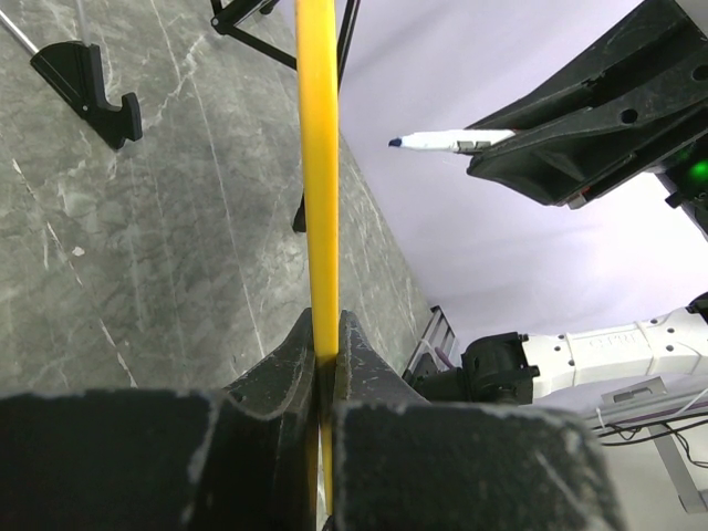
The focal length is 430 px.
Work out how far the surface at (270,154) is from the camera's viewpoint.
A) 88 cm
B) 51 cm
B) 51 cm

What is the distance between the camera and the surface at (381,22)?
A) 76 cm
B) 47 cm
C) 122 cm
A) 76 cm

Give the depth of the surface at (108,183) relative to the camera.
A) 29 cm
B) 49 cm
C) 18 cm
A) 29 cm

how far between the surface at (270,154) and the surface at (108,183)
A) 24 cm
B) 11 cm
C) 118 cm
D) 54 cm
A) 24 cm

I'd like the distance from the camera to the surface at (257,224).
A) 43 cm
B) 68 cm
A) 43 cm

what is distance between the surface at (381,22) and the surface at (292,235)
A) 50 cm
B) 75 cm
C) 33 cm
A) 50 cm

